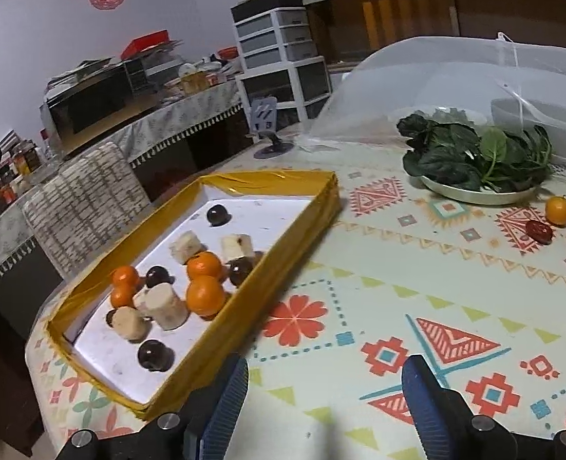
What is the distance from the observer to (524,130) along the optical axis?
1.015 ft

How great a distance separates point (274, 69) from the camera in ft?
4.70

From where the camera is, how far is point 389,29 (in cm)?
133.6

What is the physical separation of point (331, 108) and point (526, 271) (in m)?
0.46

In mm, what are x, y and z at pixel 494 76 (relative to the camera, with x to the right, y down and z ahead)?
(363, -300, 429)

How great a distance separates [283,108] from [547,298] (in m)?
1.52

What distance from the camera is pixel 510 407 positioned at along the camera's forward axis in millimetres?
131

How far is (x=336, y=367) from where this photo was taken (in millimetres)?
199

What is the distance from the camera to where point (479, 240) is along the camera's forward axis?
26.6 cm

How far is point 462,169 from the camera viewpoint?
1.017 feet

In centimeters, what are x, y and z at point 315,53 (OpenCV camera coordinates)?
(14.2, -95.4, 150.1)

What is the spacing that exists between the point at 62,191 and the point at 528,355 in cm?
112.9

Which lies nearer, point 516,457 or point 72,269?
point 516,457

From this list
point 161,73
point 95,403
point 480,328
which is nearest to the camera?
point 480,328

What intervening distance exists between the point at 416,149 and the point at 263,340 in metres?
0.33

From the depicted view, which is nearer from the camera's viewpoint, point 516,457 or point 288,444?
point 516,457

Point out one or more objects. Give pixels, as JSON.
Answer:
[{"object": "mesh food cover", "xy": [498, 77]}]

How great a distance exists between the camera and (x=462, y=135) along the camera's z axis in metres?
0.32
